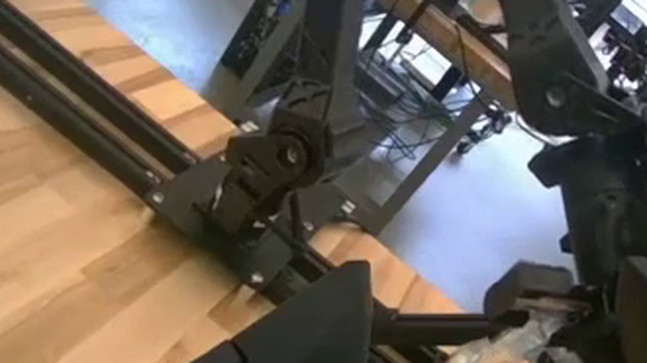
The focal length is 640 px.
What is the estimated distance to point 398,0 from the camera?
166.7 cm

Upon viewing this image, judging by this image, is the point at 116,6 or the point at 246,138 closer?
the point at 246,138

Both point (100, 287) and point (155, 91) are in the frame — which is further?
point (155, 91)

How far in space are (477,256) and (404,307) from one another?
1.97 m

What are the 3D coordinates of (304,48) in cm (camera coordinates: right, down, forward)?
(-1.2, -10.3, 50.0)

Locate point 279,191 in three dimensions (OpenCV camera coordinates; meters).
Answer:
(-0.033, 0.008, 0.535)

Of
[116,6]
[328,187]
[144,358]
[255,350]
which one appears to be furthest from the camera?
[116,6]

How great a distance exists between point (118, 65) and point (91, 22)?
75 millimetres

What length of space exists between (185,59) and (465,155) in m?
1.52

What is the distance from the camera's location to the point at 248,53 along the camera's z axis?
2.50 meters

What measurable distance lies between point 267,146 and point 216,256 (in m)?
0.12

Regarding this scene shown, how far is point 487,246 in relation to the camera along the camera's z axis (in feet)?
8.76

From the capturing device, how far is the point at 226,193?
558 millimetres

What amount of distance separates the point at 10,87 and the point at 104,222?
16.0 centimetres

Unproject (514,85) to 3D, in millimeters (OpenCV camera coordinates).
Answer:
(130, -66, 417)

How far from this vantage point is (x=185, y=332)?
0.51 m

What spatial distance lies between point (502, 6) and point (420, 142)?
2.30m

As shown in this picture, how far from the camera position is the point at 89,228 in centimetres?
53.8

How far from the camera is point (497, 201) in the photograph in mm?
3058

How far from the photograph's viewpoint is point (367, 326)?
9.8 centimetres

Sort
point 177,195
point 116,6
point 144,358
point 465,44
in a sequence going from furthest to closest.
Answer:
point 116,6 → point 465,44 → point 177,195 → point 144,358

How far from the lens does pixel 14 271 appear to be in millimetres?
478

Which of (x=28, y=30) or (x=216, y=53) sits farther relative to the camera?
(x=216, y=53)
